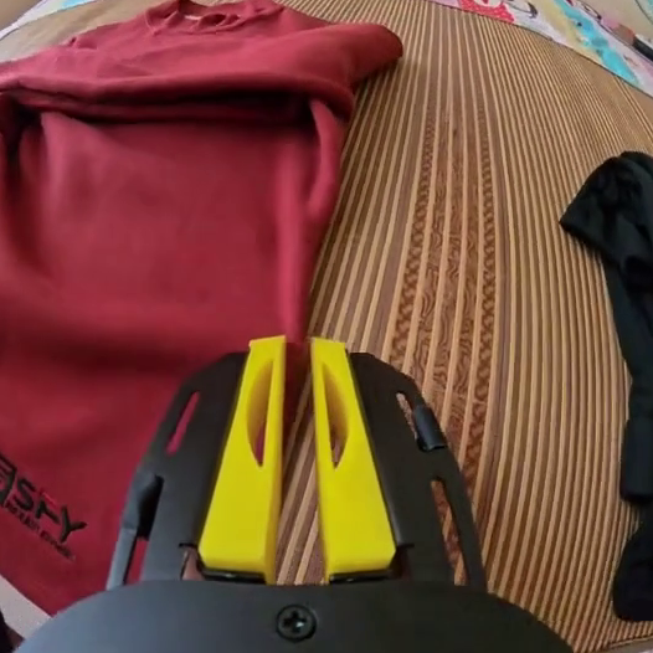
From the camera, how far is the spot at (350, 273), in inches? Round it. 9 in
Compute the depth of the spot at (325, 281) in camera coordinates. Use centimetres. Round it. 22 cm
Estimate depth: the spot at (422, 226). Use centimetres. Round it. 25 cm
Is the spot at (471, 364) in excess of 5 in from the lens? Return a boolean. true
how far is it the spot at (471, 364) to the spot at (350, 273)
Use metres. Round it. 0.10 m
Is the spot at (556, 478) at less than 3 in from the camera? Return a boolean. false
